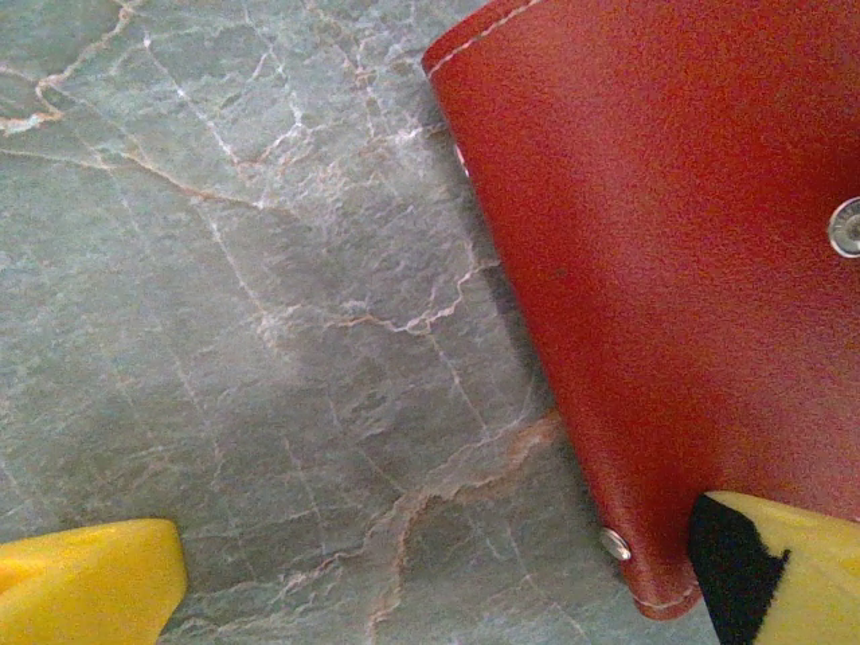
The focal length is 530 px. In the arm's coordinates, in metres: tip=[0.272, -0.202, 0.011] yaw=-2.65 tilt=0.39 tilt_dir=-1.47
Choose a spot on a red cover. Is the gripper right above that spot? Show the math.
Red cover: pixel (661, 151)
Going straight down, the gripper lands at: (427, 510)
Error right in the picture ~ 0.033 m
Error up in the picture ~ 0.060 m
Picture right, in the arm's axes = (cos(yaw), sin(yaw)) = (cos(-2.65), sin(-2.65)) = (-0.882, -0.472)
Picture up, in the arm's axes = (-sin(yaw), cos(yaw)) = (0.472, -0.882)
Move = error right * picture right + error up * picture up = 0.033 * (-0.882, -0.472) + 0.060 * (0.472, -0.882) = (-0.001, -0.068) m
Target = tip + move = (0.272, -0.202) + (-0.001, -0.068) = (0.271, -0.270) m
Distance to move = sqrt((-0.001)**2 + (-0.068)**2) = 0.068 m
Lined up (within 0.02 m)? 0.068 >= 0.02, so no
